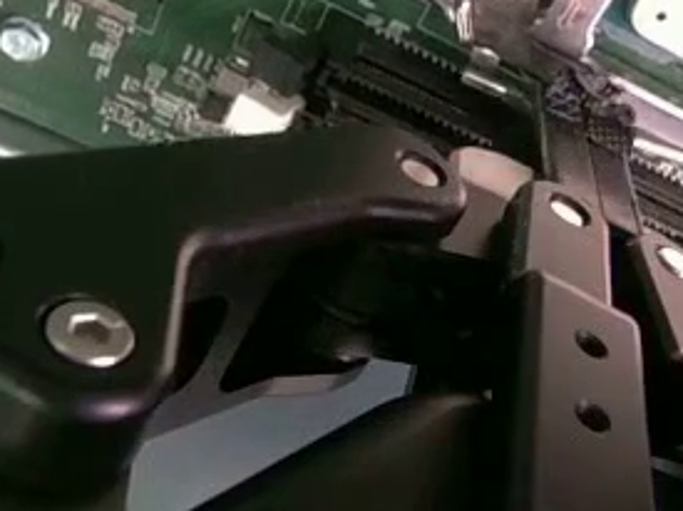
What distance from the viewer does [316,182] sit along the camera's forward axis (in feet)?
0.333

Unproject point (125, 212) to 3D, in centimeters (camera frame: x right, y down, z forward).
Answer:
(-1.8, -0.4, 8.7)

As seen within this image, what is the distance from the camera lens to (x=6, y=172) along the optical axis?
8.6 centimetres

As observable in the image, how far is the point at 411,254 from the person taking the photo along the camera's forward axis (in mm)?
108

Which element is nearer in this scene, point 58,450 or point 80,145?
point 58,450

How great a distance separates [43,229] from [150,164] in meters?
0.015

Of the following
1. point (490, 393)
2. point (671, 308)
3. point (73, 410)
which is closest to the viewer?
point (73, 410)

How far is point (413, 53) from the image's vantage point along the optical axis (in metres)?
0.156

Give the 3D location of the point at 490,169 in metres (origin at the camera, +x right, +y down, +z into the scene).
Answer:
(0.020, -0.011, 0.128)

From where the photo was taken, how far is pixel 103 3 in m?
0.163

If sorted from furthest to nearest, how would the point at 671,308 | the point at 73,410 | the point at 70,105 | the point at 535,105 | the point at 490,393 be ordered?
the point at 70,105 > the point at 535,105 > the point at 671,308 > the point at 490,393 > the point at 73,410

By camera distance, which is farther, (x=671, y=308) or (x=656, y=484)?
(x=671, y=308)

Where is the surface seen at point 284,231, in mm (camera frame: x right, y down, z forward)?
(-5, -2, 95)

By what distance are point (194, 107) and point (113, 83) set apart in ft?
0.046

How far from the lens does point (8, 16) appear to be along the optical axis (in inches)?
6.58

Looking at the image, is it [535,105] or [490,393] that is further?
[535,105]

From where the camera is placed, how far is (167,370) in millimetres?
75

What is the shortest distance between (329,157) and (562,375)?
3.6 cm

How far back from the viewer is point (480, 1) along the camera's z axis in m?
0.144

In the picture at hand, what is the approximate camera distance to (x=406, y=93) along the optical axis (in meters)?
0.156

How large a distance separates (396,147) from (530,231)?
0.018 m

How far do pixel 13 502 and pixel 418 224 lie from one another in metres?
0.049

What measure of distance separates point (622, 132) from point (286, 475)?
9.3 cm
